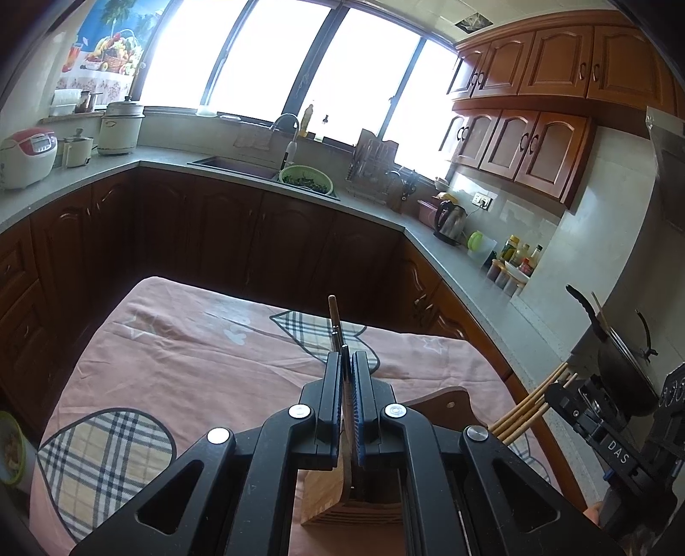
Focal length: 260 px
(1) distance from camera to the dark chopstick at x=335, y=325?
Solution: About 15.1 centimetres.
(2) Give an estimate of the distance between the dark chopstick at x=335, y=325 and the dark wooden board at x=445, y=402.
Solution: Close to 10.4 centimetres.
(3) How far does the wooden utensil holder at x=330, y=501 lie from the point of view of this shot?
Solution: 13.9 centimetres.
